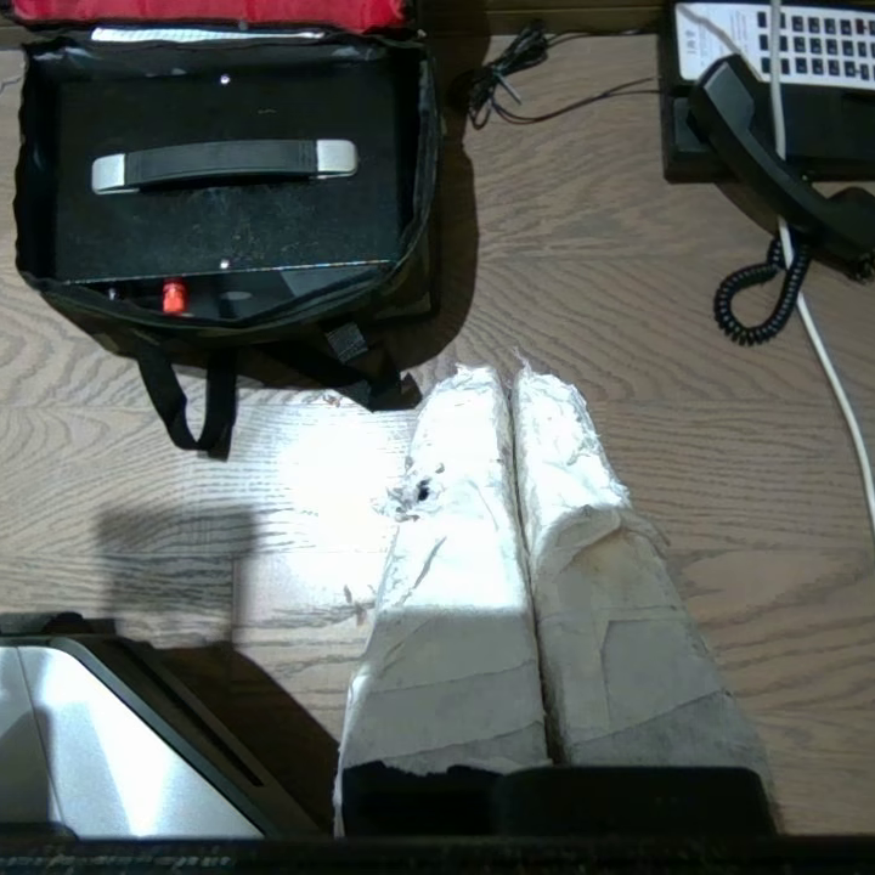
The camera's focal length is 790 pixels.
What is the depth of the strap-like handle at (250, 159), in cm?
59.6
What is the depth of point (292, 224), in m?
0.582
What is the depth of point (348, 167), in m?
0.585
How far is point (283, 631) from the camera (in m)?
0.680
